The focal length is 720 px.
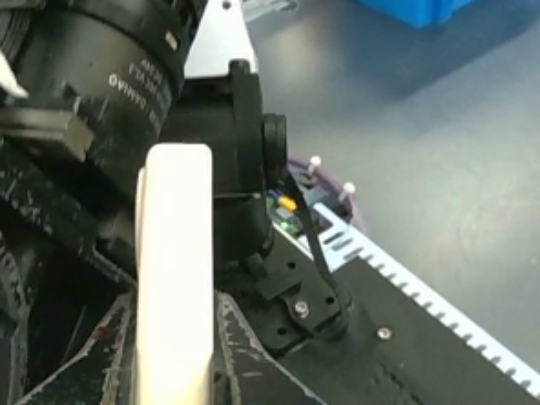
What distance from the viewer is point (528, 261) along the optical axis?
19.85 inches

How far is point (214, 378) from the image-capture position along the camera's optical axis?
9.9 centimetres

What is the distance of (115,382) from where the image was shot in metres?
0.094

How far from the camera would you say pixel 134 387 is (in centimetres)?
10.0

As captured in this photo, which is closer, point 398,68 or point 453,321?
point 453,321

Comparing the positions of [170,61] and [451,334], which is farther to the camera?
[451,334]

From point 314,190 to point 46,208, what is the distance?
0.417 metres

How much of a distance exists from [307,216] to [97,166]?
1.071 feet

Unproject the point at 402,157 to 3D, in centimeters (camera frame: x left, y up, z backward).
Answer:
(-10.4, 3.5, -59.0)

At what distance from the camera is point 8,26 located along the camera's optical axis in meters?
0.179

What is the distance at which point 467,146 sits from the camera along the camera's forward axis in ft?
1.953

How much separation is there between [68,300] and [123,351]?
0.277ft

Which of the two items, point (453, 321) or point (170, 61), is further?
point (453, 321)

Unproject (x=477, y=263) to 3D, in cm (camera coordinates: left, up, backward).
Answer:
(-13.9, -4.2, -50.5)

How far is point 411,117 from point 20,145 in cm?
51.4

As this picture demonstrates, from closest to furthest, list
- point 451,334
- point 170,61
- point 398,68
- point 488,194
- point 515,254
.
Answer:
point 170,61 → point 451,334 → point 515,254 → point 488,194 → point 398,68

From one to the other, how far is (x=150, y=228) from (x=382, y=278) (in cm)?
39.5

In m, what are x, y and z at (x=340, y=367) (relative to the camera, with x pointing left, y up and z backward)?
(-0.042, -0.102, -0.446)

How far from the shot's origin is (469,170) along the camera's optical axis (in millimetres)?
575

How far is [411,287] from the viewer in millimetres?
491

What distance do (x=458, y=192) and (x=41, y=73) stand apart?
1.414 ft

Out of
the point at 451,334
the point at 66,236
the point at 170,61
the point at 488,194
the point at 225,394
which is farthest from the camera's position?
the point at 488,194

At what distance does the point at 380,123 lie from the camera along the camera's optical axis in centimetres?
62.5
